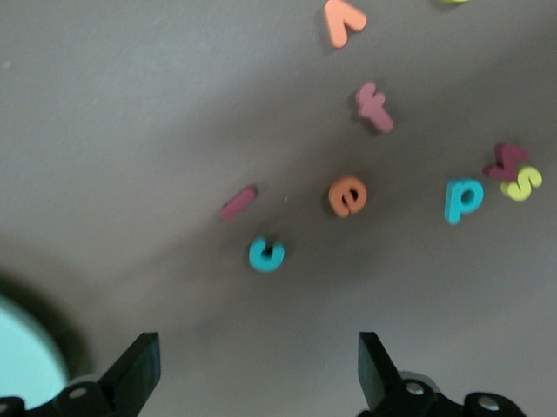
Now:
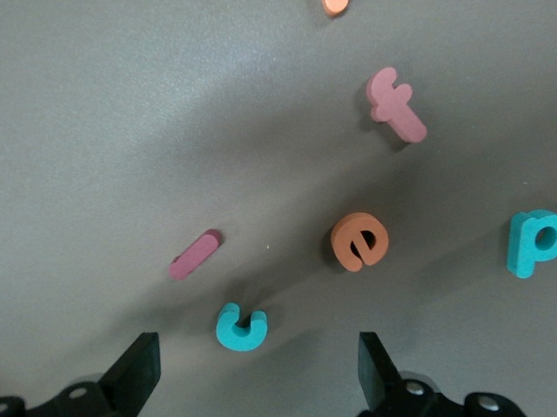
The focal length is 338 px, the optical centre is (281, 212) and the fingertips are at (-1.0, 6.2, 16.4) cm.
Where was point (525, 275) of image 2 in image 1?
[454, 222]
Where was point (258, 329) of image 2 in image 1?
[278, 256]
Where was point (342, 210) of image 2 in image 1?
[337, 175]
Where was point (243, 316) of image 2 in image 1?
[268, 245]
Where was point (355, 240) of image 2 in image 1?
[345, 195]
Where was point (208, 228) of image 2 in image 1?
[247, 184]
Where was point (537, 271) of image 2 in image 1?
[462, 220]
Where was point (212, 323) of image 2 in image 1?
[247, 251]
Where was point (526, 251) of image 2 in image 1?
[455, 205]
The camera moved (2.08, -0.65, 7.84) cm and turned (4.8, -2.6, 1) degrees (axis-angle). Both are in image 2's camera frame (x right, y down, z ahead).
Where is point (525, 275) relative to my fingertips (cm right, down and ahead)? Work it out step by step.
In image 1: (454, 222)
Lens distortion: small
Without the rotation = (454, 222) rotated by (-4.8, 2.6, -1) degrees = (475, 248)
Shift in x = 475 - 525 = -50 px
Pixels from centre = 475 - 281 = 194 px
Depth = (focal length * move right - pixels from centre * move ahead) / shift = (338 * 2.08 - 194 * 7.84) / (-50) = (703.04 - 1520.96) / (-50) = -817.92 / (-50) = 16.4 cm
Right of the camera = (x - centre x) * depth / focal length = (525 - 281) * 16.4 / 338 = 11.8 cm
Down from the camera = (y - centre y) * depth / focal length = (275 - 212) * 16.4 / 338 = 3.1 cm
From the fingertips = (right, down, depth) - fingertips = (11.8, 3.1, 16.4) - (-1.0, 6.2, 16.4) = (12.8, -3.1, 0.0) cm
Is that point where the fingertips would close? no
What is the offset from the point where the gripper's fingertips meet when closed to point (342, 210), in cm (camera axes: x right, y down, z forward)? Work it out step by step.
In image 1: (337, 175)
Lens distortion: small
Without the rotation = (337, 175) rotated by (-4.8, 2.6, -1) degrees = (352, 202)
Shift in x = 352 - 342 = 10 px
Pixels from centre = 352 - 281 = 71 px
Depth = (focal length * move right - pixels from centre * move ahead) / shift = (338 * 2.08 - 71 * 7.84) / 10 = (703.04 - 556.64) / 10 = 146.4 / 10 = 14.6 cm
Right of the camera = (x - centre x) * depth / focal length = (342 - 281) * 14.6 / 338 = 2.6 cm
Down from the camera = (y - centre y) * depth / focal length = (210 - 212) * 14.6 / 338 = -0.1 cm
From the fingertips = (right, down, depth) - fingertips = (2.6, -0.1, 14.6) - (-1.0, 6.2, 16.4) = (3.6, -6.3, -1.8) cm
Is that point where the fingertips would close? no
